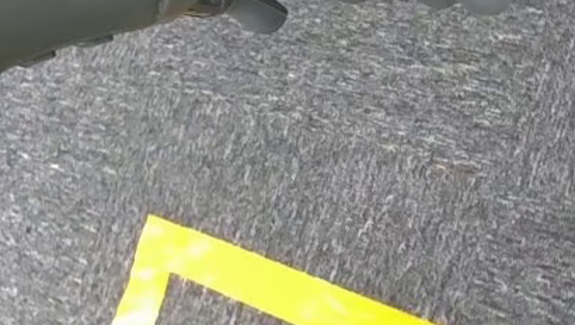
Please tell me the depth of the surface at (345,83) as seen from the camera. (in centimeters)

Roughly 71.1 cm.

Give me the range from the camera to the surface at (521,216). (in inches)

It's about 23.7 in away.

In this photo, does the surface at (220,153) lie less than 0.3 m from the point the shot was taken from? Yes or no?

no

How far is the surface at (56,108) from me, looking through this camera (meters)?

It's roughly 0.903 m from the lens.

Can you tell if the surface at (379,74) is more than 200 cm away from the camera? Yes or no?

no

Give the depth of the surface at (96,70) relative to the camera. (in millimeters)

Roughly 883 mm from the viewpoint.

